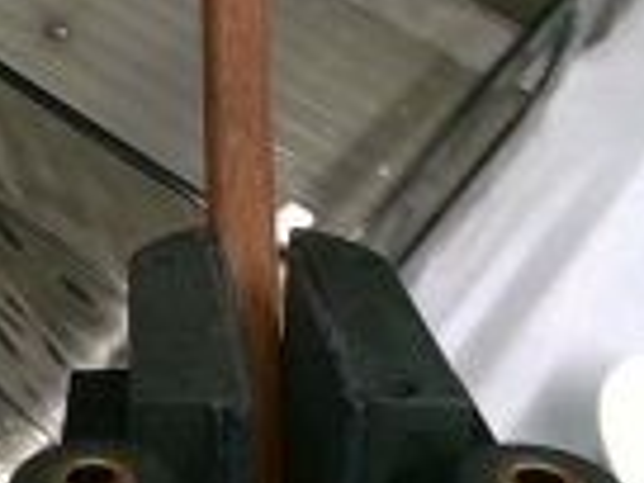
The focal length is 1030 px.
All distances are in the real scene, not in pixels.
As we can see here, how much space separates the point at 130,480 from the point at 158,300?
0.080ft

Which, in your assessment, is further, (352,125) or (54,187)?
(352,125)

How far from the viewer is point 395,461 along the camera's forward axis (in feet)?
0.259

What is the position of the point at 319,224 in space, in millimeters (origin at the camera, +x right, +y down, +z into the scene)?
(-2, -4, 272)

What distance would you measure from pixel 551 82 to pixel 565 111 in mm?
41

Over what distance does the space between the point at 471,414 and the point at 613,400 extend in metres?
0.162

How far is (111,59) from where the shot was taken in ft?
0.979

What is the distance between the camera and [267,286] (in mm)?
103

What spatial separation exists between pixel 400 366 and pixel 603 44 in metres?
0.282

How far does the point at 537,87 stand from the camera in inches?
10.72

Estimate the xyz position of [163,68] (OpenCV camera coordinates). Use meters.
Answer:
(-0.047, -0.051, 0.300)

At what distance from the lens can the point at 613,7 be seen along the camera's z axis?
32.3 centimetres

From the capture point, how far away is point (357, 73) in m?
0.313

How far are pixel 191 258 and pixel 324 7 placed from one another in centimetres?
24.1

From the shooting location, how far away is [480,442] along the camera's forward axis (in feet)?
0.265

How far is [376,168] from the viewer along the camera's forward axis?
0.291 meters

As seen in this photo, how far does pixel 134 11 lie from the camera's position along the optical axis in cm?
31.2

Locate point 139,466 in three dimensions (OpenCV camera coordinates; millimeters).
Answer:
(-13, 16, 71)

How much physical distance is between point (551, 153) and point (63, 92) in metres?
0.141
